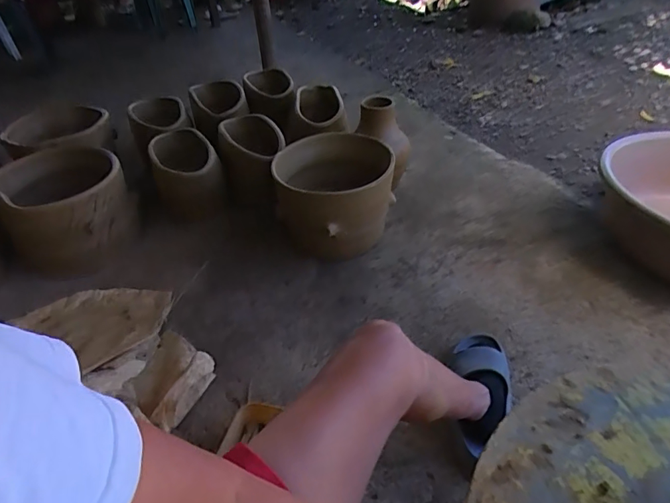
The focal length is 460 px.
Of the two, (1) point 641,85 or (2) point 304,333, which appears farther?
(1) point 641,85

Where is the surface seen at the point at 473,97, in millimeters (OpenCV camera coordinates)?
(644, -718, 2134)

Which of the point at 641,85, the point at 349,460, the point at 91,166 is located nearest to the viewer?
the point at 349,460

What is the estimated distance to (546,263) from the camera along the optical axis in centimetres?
116.1

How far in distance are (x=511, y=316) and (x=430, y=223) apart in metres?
0.390

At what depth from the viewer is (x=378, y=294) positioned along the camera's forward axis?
3.613ft

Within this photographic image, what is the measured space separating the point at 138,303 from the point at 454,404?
0.826m

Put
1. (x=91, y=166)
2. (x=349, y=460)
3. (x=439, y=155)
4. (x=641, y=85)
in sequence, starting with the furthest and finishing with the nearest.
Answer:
(x=641, y=85)
(x=439, y=155)
(x=91, y=166)
(x=349, y=460)

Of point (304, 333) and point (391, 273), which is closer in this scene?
point (304, 333)

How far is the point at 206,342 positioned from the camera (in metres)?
1.060

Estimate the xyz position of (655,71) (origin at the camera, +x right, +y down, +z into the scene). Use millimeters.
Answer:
(1517, -854, 2172)

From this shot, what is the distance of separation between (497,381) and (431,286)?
13.90 inches

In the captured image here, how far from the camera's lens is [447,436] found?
0.815 metres

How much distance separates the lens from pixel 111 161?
4.182 ft

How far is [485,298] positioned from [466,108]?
125.0cm

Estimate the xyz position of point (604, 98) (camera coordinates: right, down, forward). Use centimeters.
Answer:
(117.6, -66.7, 199.9)

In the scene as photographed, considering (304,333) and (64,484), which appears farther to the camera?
(304,333)

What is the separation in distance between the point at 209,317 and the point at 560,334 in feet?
2.581

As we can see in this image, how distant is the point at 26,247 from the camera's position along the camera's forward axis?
4.096 ft

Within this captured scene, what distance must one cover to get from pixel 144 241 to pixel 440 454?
0.872 m

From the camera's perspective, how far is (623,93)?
79.49 inches

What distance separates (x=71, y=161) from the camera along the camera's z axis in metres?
1.281

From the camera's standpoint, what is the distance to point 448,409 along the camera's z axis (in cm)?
64.9
